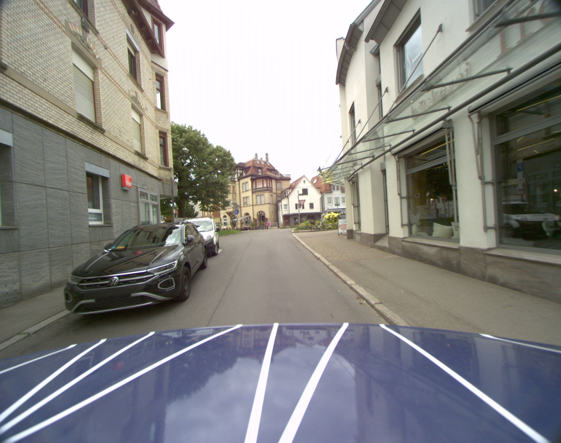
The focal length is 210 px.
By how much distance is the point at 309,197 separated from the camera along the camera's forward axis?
41135 mm

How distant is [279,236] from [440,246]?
13513mm

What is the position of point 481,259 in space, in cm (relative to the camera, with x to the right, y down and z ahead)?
(358, 68, 376)

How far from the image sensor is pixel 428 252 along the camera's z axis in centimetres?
506

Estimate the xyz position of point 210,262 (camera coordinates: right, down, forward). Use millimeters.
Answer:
(-2811, 1630, 8221)

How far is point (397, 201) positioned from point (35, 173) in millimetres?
9233

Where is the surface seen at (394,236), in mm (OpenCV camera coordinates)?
(3530, 463, 6476)

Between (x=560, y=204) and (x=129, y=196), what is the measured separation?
16.1 m

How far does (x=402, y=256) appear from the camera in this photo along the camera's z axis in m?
6.05

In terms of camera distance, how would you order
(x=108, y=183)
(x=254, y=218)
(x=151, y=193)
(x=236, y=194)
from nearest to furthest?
(x=108, y=183), (x=151, y=193), (x=254, y=218), (x=236, y=194)

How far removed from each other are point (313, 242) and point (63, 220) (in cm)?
1011

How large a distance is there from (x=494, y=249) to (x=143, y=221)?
42.4ft

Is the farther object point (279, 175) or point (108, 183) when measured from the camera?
point (279, 175)

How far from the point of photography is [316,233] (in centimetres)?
1825

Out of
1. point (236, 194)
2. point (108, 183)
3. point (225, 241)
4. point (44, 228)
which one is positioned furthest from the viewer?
point (236, 194)

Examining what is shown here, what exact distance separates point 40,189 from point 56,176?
0.58 metres

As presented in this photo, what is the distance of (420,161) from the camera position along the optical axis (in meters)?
6.05

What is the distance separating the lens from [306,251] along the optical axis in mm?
9284

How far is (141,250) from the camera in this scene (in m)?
5.27

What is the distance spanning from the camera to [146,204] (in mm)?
9852

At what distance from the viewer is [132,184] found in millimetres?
8707

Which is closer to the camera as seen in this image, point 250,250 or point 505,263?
point 505,263

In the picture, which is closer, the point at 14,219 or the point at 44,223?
the point at 14,219
